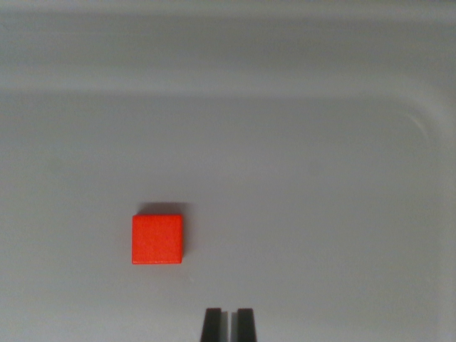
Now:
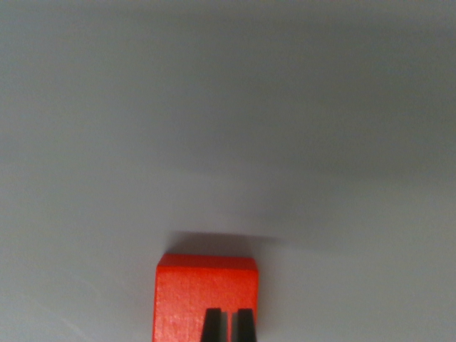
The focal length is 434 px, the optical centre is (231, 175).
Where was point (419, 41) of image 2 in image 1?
[255, 104]
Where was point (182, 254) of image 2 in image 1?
[146, 214]
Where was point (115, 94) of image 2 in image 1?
[108, 136]
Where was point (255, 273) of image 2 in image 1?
[180, 218]
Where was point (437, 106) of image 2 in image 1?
[266, 134]
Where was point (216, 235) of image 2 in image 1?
[162, 203]
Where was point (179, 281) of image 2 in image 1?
[143, 224]
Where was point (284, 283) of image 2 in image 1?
[198, 226]
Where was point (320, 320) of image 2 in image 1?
[218, 243]
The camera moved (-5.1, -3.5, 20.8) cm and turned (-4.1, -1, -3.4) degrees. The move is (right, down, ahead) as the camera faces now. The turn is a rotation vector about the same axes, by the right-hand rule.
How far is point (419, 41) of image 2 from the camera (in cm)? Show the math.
In image 1: (255, 104)
Lens distortion: small
Corrected for the turn = (255, 104) rotated by (4.1, 1, 3.4) degrees = (268, 73)
Parallax in x = 268 - 419 = -151 px
Pixels from centre = 268 - 231 = 37 px
Depth = (focal length * move right - pixels from centre * move ahead) / parallax = (434 * (-5.1) - 37 * 20.8) / (-151) = (-2213.4 - 769.6) / (-151) = -2983 / (-151) = 19.8 cm
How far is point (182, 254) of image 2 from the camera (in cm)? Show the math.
In image 1: (146, 214)
Lens distortion: small
Corrected for the turn = (146, 214) rotated by (4.1, 1, 3.4) degrees = (153, 178)
Parallax in y = 178 - 254 = -76 px
Pixels from centre = 178 - 175 = 3 px
Depth = (focal length * move down - pixels from centre * move ahead) / parallax = (434 * (-3.5) - 3 * 20.8) / (-76) = (-1519 - 62.4) / (-76) = -1581.4 / (-76) = 20.8 cm
